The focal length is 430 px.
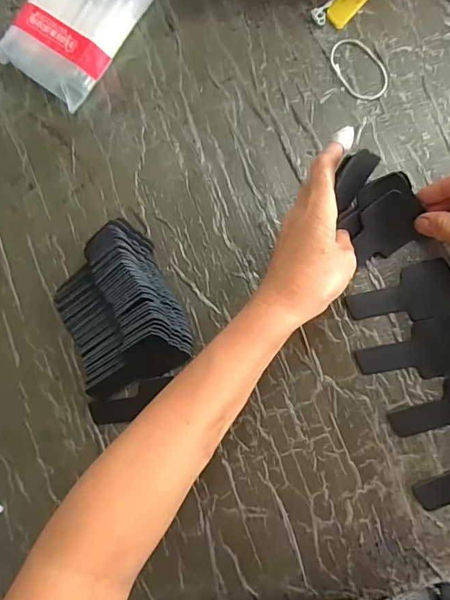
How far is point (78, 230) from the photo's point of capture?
42.8 centimetres

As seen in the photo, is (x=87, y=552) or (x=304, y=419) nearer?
(x=87, y=552)

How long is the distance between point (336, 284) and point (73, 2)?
374mm

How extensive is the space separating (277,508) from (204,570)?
0.267 feet

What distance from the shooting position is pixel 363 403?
1.175ft

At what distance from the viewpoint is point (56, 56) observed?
41.8cm

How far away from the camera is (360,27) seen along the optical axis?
1.266 feet

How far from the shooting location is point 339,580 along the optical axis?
0.347 m

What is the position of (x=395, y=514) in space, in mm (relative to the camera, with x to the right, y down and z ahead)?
(138, 172, 344)

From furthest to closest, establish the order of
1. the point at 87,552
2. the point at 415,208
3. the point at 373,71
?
the point at 373,71, the point at 415,208, the point at 87,552

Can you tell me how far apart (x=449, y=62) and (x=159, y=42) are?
0.273 meters

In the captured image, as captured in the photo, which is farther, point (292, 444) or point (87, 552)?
point (292, 444)

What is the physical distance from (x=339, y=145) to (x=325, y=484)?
273 millimetres

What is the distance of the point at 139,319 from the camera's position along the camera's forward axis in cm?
36.7

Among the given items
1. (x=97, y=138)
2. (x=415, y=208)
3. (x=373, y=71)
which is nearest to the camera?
(x=415, y=208)

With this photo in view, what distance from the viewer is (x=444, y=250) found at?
0.355 metres

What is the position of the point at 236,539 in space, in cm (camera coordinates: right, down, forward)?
(1.1, 20.1, 36.7)

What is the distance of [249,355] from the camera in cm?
28.4

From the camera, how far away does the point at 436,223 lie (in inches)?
12.90

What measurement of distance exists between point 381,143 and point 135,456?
32.2 centimetres

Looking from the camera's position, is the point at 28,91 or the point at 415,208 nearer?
the point at 415,208

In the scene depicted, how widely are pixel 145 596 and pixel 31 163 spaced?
41.7cm

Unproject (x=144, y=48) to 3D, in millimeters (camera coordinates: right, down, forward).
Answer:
(-79, -249, 429)
